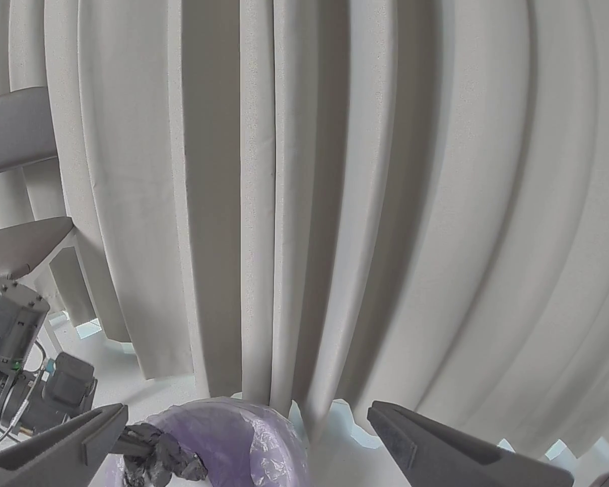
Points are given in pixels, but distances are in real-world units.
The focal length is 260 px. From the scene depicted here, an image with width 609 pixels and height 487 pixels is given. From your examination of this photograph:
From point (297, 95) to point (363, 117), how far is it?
7.5cm

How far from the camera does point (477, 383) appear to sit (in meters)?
0.434

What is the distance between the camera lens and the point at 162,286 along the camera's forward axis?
19.34 inches

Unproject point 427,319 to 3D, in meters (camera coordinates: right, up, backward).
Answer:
(0.198, -0.113, -0.395)

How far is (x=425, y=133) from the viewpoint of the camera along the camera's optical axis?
34.2cm

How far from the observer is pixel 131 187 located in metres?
0.404

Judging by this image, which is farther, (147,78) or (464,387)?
(464,387)

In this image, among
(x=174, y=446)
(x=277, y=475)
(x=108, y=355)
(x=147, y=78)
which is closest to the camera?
(x=174, y=446)

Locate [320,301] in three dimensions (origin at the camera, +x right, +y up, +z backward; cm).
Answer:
(2.7, -9.3, -42.1)

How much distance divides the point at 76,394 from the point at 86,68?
490 mm

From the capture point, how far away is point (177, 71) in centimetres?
28.5

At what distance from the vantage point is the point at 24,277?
0.868ft

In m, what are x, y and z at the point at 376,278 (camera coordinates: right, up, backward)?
(0.119, -0.056, -0.434)

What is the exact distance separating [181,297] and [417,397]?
53.3 cm

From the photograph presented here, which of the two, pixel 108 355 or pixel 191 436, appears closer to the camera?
pixel 191 436

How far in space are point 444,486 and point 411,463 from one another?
0.015m

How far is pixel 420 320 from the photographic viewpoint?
0.400 m

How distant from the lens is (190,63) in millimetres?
286

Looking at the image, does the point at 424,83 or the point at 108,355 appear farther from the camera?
the point at 108,355

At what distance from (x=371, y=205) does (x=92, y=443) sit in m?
0.305

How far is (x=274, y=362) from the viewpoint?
1.330 feet

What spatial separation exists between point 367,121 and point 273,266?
8.48 inches

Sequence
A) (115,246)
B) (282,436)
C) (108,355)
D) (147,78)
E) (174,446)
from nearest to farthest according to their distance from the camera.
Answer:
(174,446), (282,436), (147,78), (115,246), (108,355)
